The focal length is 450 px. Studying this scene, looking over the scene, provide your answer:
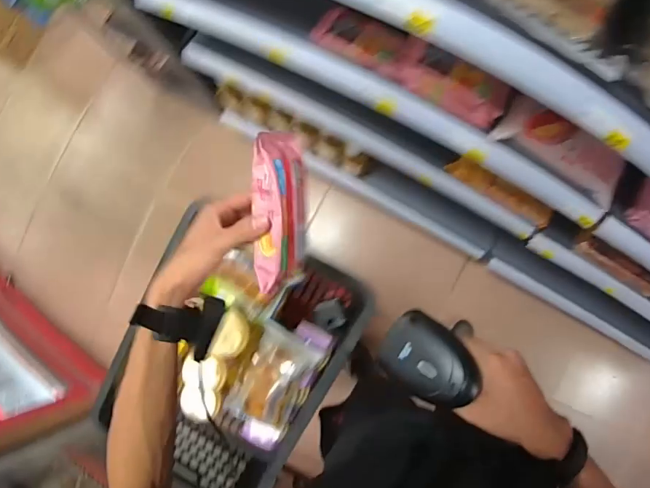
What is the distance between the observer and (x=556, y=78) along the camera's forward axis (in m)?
0.37

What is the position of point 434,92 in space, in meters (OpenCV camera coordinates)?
(0.149, -0.204, 0.571)

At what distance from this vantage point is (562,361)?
4.498 feet

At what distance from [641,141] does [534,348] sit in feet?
3.83

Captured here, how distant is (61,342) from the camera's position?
1441 mm

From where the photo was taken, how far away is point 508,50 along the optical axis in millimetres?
376

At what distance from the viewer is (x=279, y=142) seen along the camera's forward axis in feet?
1.35

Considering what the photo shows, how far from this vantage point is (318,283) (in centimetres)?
96.9

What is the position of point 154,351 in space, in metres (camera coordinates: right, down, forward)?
(-0.167, 0.108, 0.411)

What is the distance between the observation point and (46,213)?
1.55 m

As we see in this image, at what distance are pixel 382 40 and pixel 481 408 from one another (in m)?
0.49

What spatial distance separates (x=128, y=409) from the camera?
0.39 metres

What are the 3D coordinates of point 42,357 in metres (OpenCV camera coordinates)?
(-0.968, 0.405, 1.285)

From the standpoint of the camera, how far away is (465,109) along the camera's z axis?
0.56 meters
